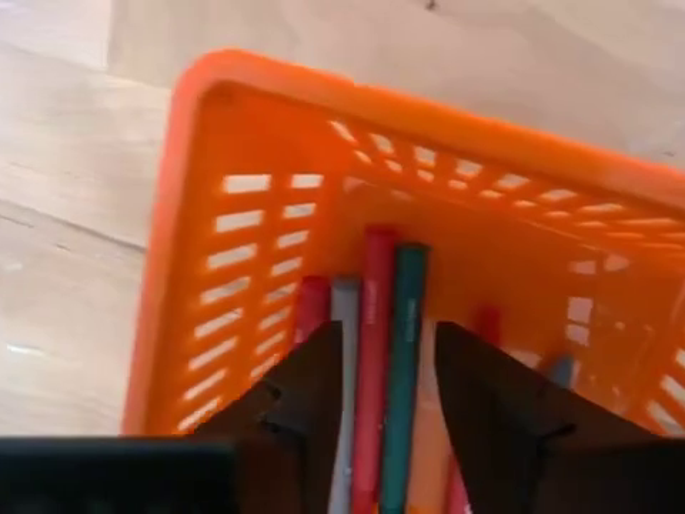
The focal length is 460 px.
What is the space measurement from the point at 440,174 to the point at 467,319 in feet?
0.145

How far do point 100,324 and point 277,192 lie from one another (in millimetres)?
91

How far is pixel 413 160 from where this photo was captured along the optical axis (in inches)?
3.32

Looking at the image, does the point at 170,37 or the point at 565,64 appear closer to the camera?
the point at 565,64

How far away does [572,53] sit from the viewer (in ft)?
0.334

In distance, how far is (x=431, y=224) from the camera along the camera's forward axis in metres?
0.115

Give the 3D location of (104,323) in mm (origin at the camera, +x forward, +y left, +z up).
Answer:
(149, 76, -21)

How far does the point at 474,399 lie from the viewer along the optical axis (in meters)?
0.080

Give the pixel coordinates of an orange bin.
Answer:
(470, 186)

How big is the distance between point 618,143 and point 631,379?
5.7 centimetres

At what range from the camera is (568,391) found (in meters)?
0.069

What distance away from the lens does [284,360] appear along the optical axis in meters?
0.082

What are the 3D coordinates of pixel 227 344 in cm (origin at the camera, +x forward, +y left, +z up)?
(9.9, 2.5, -1.9)

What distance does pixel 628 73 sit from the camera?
0.328 feet

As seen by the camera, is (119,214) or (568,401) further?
(119,214)

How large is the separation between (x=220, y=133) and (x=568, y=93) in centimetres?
7.9

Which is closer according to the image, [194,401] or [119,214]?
[194,401]

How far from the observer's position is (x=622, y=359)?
11.1 cm
